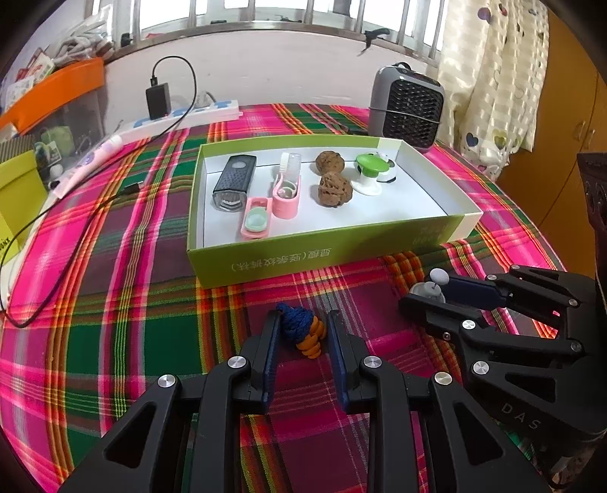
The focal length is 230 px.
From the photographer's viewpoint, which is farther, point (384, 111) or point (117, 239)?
point (384, 111)

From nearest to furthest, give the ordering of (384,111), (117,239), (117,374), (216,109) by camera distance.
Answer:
(117,374), (117,239), (384,111), (216,109)

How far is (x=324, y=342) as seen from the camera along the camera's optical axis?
122 mm

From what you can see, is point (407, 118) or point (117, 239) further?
point (407, 118)

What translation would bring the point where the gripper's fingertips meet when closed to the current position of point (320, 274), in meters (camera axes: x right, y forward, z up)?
(0.011, 0.021, 0.024)

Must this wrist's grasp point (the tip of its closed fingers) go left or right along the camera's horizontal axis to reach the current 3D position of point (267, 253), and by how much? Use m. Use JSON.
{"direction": "left", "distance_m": 0.019}

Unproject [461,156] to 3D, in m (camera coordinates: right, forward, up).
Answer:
(0.338, 0.381, 0.217)

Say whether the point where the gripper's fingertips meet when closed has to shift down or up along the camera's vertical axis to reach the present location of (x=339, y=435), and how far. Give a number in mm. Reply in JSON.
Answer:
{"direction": "down", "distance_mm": 53}

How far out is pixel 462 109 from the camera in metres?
0.520

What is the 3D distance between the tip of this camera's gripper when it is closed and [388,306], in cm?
5.6

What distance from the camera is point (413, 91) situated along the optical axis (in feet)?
0.772

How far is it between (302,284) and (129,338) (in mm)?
118

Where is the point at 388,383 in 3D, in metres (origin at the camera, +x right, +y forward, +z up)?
(0.028, 0.065, -0.041)

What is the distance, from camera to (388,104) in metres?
0.253

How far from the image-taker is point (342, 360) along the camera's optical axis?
8.1 cm

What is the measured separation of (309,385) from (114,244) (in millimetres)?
188

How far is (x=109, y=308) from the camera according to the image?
0.385 feet

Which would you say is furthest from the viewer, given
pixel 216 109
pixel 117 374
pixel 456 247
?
pixel 216 109

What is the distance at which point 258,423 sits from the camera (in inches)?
3.61

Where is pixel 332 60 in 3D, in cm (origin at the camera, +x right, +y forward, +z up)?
(7.4, 43.6, 50.3)

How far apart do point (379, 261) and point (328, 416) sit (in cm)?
11.0

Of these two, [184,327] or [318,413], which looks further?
[184,327]

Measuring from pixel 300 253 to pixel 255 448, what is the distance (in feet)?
0.360

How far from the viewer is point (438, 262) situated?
16.9 centimetres

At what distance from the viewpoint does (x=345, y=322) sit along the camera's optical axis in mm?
133

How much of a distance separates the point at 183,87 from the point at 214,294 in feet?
1.792

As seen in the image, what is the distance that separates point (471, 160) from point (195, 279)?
88.7 cm
